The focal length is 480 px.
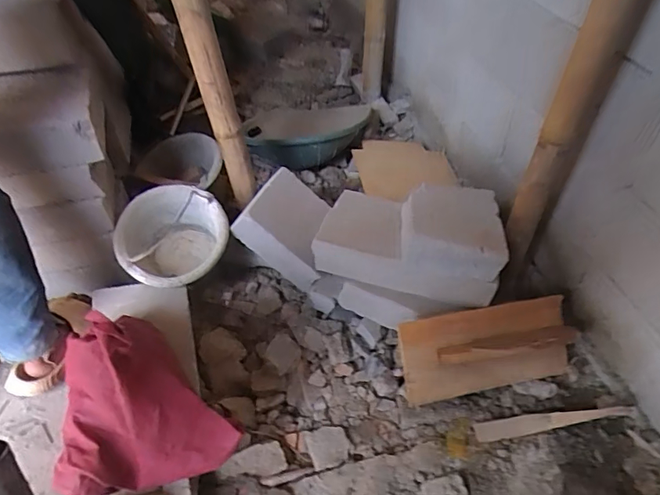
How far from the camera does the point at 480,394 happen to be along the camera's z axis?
1.084 metres

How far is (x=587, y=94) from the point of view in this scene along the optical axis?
81.0 cm

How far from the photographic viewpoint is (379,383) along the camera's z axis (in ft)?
3.736

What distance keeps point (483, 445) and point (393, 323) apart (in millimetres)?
331

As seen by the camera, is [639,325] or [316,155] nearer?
[639,325]

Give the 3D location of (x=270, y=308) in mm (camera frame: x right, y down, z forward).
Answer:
(-155, 159, 1256)

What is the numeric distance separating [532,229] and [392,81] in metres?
1.050

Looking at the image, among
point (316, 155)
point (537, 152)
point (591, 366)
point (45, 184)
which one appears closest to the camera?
point (537, 152)

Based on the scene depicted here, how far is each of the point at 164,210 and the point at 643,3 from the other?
1086 millimetres

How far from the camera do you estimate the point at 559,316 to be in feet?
3.521

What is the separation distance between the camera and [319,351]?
3.946ft

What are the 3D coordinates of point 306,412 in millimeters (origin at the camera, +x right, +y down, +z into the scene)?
(-53, 380, 1100)

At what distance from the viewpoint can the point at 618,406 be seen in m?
1.016

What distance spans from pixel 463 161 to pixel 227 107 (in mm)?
750

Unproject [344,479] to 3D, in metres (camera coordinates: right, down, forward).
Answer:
(0.029, 0.475, 0.974)

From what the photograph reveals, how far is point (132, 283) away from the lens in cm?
111.2

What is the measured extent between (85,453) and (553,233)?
43.32 inches

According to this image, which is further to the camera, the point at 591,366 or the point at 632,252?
the point at 591,366

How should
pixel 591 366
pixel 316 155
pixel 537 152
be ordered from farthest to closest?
pixel 316 155 > pixel 591 366 > pixel 537 152

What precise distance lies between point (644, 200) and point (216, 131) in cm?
92.7

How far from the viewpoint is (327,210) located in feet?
3.888

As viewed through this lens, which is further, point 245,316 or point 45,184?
point 245,316

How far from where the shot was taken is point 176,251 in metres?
1.284
